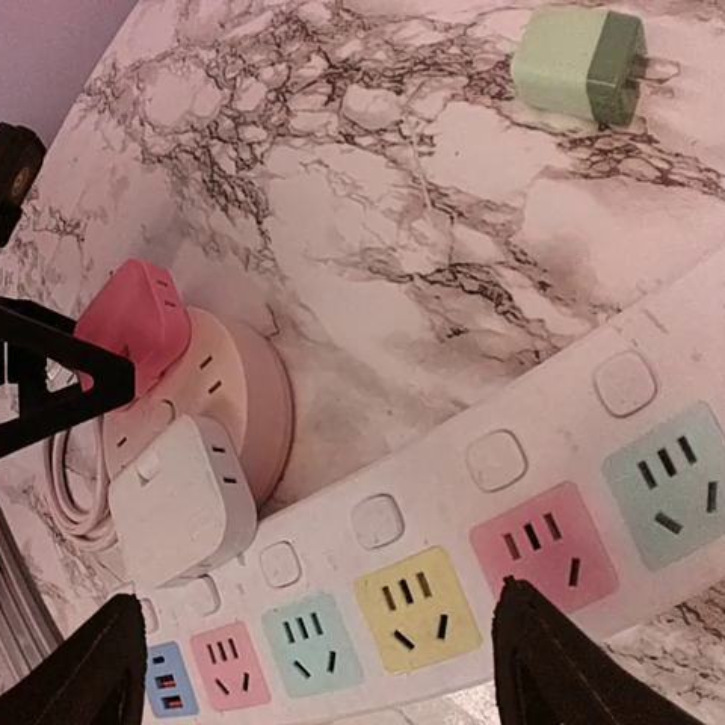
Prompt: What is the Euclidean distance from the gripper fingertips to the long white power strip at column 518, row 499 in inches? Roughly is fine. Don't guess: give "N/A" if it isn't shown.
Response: 3

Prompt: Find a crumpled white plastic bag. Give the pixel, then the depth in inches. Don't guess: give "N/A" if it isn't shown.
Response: N/A

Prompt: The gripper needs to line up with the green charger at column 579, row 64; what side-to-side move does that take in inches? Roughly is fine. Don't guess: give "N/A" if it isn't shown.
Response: 4 to the right

